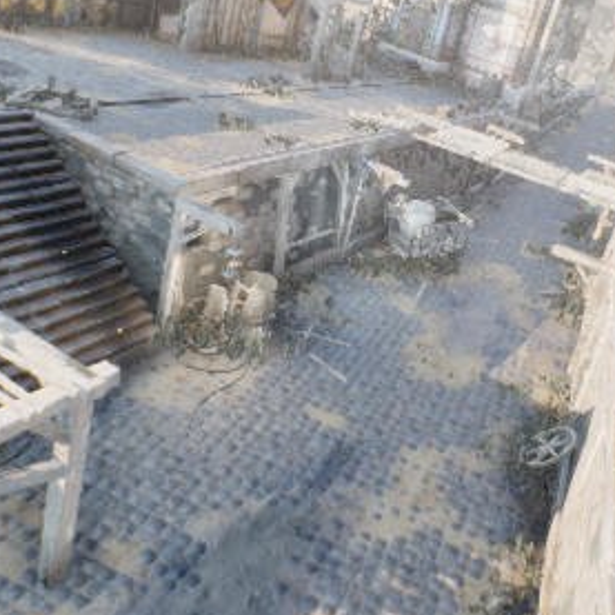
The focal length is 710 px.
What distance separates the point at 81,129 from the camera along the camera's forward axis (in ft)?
49.7

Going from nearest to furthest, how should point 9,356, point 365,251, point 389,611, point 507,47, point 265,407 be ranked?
point 9,356
point 389,611
point 265,407
point 365,251
point 507,47

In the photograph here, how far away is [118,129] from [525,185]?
20267 millimetres

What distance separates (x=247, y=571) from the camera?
1065 cm

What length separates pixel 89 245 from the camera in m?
14.9

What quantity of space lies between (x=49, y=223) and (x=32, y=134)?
7.29 feet

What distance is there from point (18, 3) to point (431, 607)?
20.8 meters

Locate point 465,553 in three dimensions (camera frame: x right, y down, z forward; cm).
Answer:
(255, 379, 1161)

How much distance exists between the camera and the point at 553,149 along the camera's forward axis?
112ft

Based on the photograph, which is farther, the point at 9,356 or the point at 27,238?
the point at 27,238

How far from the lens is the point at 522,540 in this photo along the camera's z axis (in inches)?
469

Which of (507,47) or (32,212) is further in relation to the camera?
(507,47)

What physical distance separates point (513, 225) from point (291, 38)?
39.6ft

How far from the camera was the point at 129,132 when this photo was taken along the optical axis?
1575cm

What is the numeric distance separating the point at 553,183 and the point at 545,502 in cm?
984

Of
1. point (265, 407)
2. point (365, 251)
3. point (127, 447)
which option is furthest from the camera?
point (365, 251)

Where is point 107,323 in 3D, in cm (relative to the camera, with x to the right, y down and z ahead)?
(-373, 18, 1447)

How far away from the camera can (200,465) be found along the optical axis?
1225 centimetres

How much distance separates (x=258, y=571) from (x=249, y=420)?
321cm

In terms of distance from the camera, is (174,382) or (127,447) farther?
(174,382)

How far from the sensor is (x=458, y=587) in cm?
1104

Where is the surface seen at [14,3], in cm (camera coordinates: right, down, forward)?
(-892, -947, 2208)

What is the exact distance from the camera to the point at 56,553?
9676 millimetres
